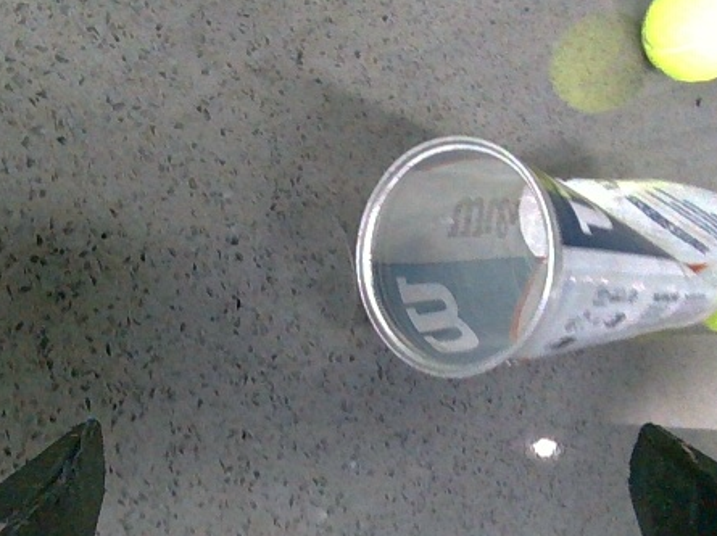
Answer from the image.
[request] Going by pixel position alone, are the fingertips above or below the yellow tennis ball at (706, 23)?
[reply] below
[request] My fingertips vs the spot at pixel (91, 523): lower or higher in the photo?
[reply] higher
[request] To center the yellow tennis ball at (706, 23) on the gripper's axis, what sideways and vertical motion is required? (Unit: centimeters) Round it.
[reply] right: 23 cm, then up: 3 cm
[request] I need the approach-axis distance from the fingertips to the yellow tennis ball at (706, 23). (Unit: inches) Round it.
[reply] approximately 13 in
